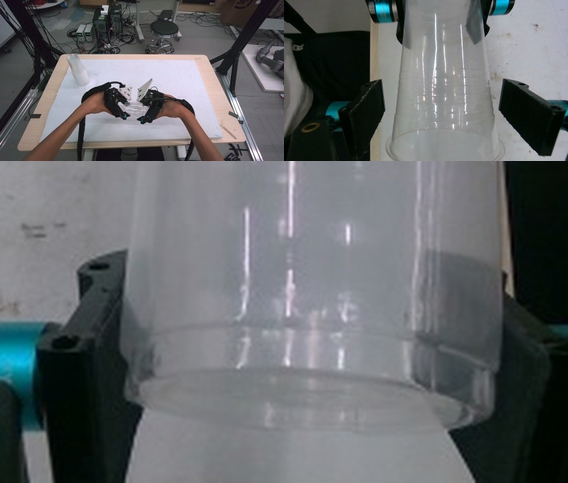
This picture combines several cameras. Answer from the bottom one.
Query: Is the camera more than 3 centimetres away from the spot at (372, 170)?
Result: yep
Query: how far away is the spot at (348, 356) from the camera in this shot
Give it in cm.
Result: ~7 centimetres
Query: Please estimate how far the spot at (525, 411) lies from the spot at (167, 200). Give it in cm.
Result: ~6 centimetres
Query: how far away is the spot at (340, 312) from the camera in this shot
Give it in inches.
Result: ~3 inches
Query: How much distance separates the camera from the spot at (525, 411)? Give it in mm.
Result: ~80 millimetres
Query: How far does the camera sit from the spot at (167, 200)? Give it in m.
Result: ~0.08 metres
